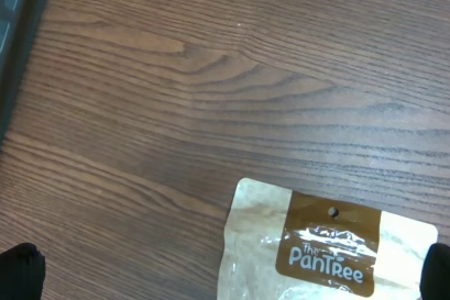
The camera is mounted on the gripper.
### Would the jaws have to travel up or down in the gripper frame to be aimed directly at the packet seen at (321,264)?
Down.

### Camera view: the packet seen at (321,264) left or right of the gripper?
Right.

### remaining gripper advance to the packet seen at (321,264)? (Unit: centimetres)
12.6 centimetres.

